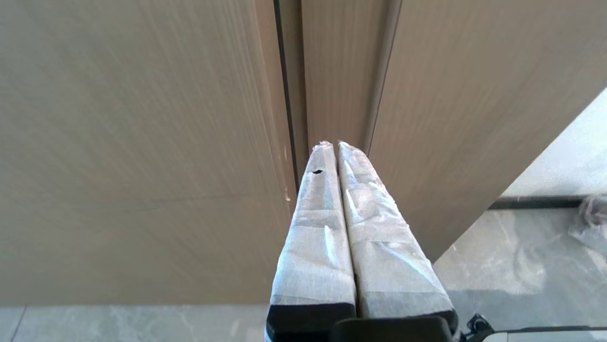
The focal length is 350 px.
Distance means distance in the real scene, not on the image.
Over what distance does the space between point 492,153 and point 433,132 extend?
0.261ft

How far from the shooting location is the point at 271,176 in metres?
0.274

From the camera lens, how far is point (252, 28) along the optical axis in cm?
16.3

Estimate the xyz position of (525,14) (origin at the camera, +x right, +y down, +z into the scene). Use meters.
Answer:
(0.139, -0.098, 0.215)

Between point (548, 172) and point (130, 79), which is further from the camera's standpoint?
point (548, 172)

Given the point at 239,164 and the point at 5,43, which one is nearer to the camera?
the point at 5,43

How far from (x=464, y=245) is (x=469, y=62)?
611mm

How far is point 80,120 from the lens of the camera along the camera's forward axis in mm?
218

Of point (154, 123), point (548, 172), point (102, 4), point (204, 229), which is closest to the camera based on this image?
point (102, 4)

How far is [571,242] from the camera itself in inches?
29.57

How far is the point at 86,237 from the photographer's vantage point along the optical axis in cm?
39.0

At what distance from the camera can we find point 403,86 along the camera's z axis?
26.7cm

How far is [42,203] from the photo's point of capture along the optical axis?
31.5 cm

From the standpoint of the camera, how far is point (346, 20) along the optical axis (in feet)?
0.757

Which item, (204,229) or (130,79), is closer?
(130,79)

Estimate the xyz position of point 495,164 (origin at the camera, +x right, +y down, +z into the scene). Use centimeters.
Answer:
(20.4, -0.7, 36.6)

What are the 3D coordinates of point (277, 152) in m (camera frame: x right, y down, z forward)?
(-0.018, -0.013, 0.250)

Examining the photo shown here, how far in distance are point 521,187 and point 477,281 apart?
0.227 metres

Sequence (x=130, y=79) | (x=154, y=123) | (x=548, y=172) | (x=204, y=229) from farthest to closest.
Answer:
(x=548, y=172) > (x=204, y=229) > (x=154, y=123) > (x=130, y=79)

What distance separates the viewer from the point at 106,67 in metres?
0.182

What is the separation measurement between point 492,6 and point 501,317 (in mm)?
665

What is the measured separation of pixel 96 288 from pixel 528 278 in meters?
0.835

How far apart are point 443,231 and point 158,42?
486 mm
